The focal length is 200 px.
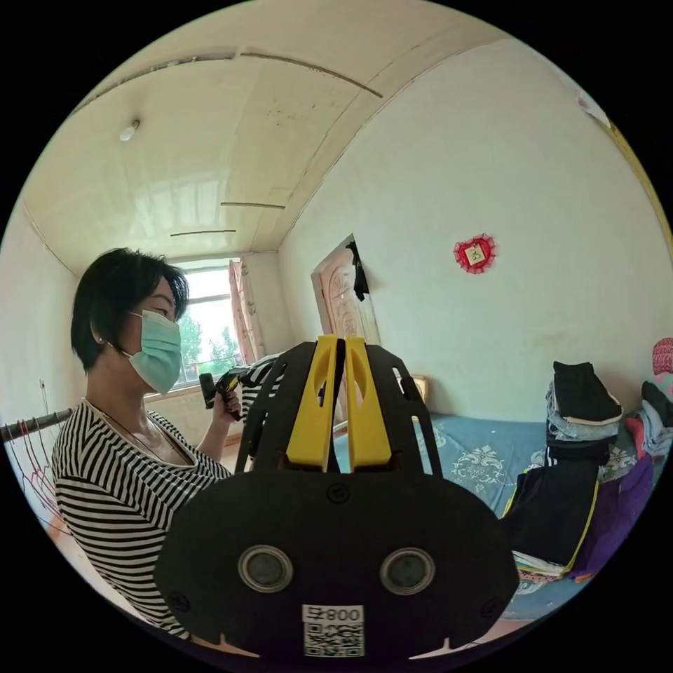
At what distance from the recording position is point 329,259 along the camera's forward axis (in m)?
2.552

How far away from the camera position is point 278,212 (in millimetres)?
2618

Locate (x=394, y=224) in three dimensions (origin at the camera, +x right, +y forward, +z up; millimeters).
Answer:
(505, 1582, 1085)

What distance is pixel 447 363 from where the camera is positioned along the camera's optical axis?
56.77 inches

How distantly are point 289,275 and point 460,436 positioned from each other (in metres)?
3.546

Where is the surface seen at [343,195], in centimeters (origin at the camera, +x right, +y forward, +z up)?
(5.4, 197.9, 176.8)

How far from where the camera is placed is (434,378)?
1.548 metres

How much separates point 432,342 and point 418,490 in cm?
167.0

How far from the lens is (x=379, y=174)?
1517mm

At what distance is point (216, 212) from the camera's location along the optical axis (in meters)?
2.168

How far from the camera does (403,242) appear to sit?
61.32 inches

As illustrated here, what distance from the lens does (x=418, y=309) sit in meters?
1.591

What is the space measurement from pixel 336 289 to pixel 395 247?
1.147 m

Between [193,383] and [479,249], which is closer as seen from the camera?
[479,249]

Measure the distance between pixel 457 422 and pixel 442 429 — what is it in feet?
0.465

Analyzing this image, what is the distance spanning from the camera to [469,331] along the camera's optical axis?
1267 millimetres

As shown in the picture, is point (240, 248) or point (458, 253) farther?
point (240, 248)

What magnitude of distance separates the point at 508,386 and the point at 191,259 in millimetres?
4899

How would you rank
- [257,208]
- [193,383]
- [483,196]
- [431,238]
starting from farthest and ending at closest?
[193,383] > [257,208] > [431,238] > [483,196]

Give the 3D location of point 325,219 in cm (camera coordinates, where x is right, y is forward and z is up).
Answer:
(-18.5, 235.6, 166.9)

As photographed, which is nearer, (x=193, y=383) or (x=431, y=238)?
(x=431, y=238)

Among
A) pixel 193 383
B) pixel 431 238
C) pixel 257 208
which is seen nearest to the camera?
pixel 431 238

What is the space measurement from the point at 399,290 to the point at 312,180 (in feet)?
6.511
